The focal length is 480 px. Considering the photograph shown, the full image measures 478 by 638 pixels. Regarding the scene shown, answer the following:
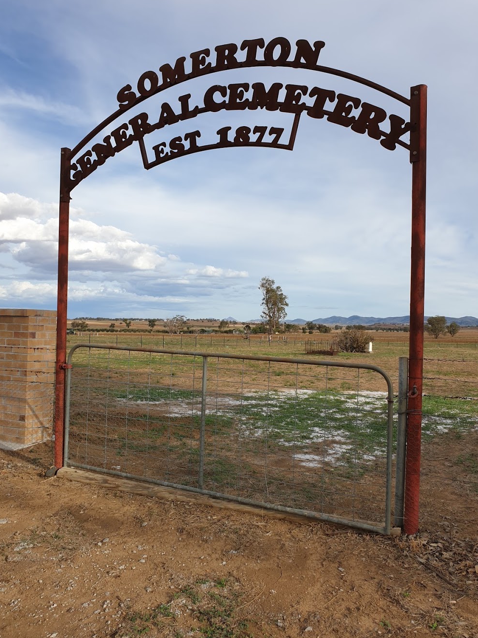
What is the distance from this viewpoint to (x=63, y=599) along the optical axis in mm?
2988

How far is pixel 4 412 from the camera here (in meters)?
6.62

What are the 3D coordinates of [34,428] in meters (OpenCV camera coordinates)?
(-2.81, 1.51, 6.59)

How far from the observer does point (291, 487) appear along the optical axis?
5229mm

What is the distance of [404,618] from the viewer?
285cm

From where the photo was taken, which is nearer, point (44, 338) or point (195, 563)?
point (195, 563)

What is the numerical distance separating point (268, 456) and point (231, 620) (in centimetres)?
373

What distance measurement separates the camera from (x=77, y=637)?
8.63 feet

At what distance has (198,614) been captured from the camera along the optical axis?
2.80 m

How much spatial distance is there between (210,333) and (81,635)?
69.5 m

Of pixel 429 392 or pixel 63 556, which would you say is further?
pixel 429 392

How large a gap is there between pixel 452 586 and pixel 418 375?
4.95ft

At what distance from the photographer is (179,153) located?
5.26 m

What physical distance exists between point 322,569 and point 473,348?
47716 mm

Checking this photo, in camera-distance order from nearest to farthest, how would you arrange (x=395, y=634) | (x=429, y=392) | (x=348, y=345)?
(x=395, y=634)
(x=429, y=392)
(x=348, y=345)

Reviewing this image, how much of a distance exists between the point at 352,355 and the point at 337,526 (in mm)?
28415

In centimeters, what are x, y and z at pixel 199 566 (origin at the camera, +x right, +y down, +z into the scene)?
(-28, 173, 336)

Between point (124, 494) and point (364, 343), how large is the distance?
3281 centimetres

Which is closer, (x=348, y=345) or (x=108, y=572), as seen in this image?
(x=108, y=572)

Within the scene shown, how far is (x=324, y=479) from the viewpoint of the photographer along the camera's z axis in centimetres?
556

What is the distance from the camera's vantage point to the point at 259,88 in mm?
4670

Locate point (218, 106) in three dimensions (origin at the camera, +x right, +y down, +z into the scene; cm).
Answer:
(-20, -217, 491)

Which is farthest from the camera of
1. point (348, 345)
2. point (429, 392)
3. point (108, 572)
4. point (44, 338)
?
point (348, 345)
